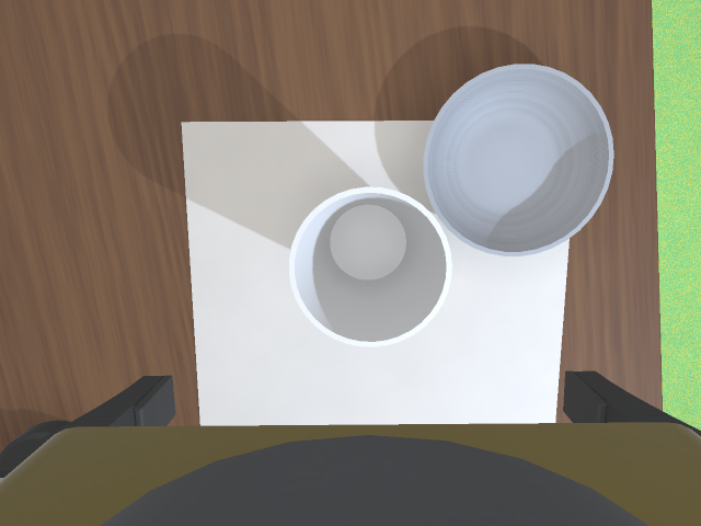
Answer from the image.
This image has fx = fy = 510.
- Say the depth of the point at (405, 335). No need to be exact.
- 276 mm.
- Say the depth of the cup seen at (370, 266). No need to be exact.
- 366 mm.
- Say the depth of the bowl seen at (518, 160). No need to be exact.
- 351 mm.
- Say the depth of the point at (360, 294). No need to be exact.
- 341 mm.
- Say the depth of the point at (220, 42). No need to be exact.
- 345 mm.
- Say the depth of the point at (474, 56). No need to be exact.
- 344 mm.
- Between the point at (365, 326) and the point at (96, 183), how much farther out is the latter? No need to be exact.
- 69 mm.
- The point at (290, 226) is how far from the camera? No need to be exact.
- 366 mm.
